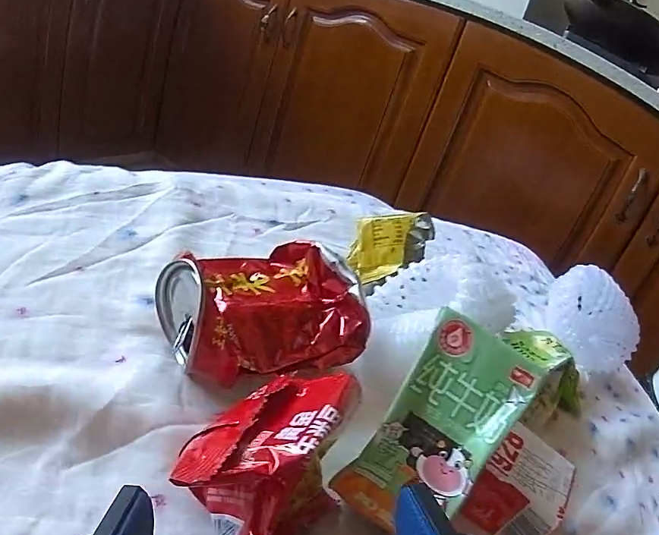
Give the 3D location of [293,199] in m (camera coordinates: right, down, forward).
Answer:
(-0.032, -0.063, 0.444)

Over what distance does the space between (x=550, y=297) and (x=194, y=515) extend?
322 mm

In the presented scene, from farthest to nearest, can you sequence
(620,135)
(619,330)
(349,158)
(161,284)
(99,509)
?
(349,158), (620,135), (619,330), (161,284), (99,509)

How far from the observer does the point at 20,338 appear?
218 millimetres

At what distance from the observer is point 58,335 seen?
0.755ft

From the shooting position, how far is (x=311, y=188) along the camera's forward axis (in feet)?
1.59

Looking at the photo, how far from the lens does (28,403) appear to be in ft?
0.62

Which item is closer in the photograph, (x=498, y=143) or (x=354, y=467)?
(x=354, y=467)

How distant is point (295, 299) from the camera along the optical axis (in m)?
0.26

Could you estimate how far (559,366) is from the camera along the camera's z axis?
307 millimetres

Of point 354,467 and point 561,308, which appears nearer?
point 354,467

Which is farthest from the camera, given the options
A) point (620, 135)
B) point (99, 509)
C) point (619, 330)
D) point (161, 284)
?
point (620, 135)

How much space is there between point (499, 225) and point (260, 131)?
2.099 feet

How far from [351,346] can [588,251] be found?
0.77m

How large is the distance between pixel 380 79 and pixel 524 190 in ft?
1.25

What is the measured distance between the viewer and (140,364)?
0.23 metres

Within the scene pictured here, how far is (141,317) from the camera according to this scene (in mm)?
260

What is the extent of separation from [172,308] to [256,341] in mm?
50

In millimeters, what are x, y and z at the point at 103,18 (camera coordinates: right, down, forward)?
(-528, -660, 1010)

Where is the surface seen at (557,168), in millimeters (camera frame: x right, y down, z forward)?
(433, -206, 842)

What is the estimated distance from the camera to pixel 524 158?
2.884ft

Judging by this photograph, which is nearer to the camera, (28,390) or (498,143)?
(28,390)

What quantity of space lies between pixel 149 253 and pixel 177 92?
3.908 ft
